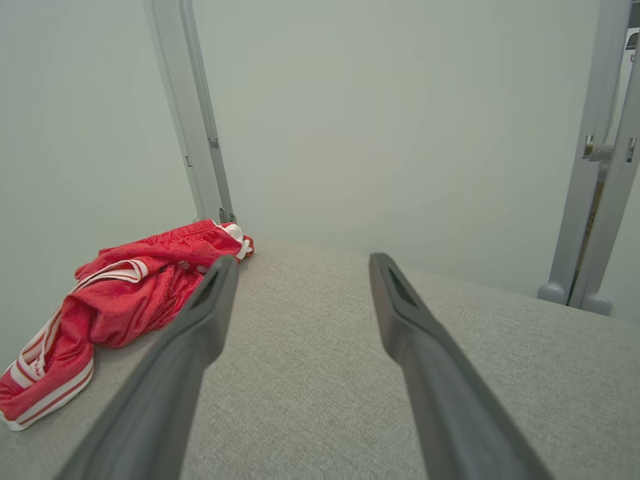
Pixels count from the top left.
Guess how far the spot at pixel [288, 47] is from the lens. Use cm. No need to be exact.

About 80 centimetres.

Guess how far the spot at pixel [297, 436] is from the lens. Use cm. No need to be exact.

About 24 centimetres.

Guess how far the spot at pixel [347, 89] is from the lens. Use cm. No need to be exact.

About 74 centimetres.

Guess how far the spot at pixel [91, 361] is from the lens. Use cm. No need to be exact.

About 32 centimetres.

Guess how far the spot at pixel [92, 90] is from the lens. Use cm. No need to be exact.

About 84 centimetres.

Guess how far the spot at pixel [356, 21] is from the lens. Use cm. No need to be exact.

About 67 centimetres.

